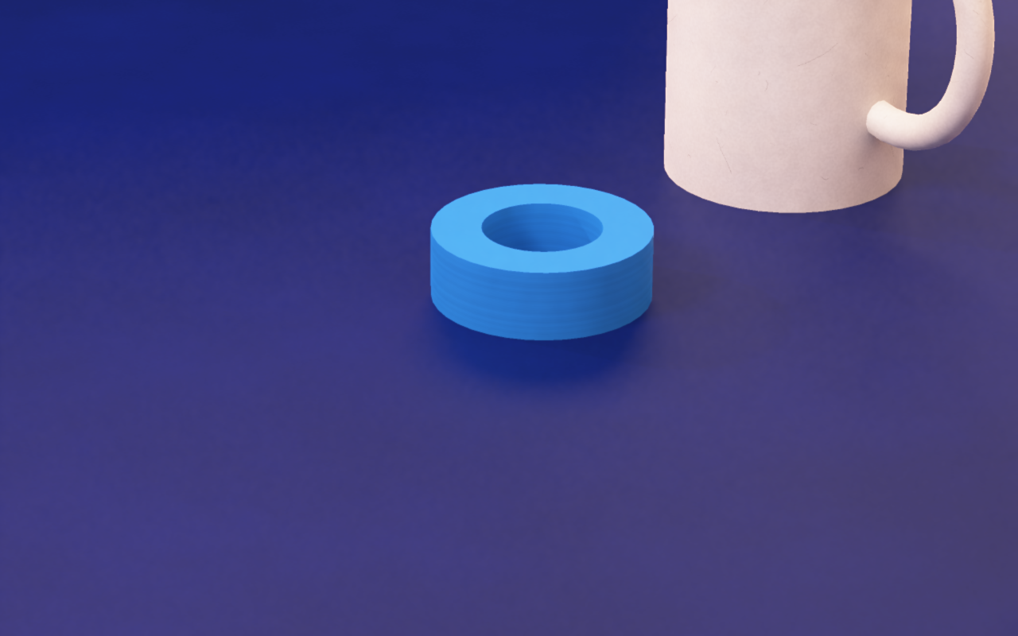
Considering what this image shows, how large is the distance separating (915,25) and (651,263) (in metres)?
0.230

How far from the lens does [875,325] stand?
945 millimetres

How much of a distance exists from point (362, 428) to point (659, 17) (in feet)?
0.994

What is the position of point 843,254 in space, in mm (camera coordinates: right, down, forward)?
(91, -17, 987)

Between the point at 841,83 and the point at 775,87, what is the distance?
0.018 meters

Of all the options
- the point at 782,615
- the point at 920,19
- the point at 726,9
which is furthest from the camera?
the point at 920,19

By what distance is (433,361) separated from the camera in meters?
0.924

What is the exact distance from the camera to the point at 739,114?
1004mm

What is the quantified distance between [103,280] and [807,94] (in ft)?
0.651

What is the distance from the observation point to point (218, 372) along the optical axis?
917mm

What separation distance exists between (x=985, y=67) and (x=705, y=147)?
3.34 inches

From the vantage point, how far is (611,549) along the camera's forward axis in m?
0.834

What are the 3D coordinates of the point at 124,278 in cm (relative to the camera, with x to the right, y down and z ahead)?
(-10.2, -1.0, 96.9)

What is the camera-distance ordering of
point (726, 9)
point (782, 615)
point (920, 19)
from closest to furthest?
point (782, 615) < point (726, 9) < point (920, 19)

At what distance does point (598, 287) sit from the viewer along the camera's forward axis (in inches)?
36.75

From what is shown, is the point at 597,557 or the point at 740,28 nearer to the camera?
the point at 597,557

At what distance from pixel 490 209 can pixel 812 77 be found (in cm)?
10.0

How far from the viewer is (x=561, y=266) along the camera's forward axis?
93.1 centimetres

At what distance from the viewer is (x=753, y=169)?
1.009m

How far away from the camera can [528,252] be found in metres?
0.939

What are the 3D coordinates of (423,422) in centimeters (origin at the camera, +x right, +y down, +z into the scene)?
(-2.1, 2.6, 89.2)

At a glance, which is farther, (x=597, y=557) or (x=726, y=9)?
(x=726, y=9)
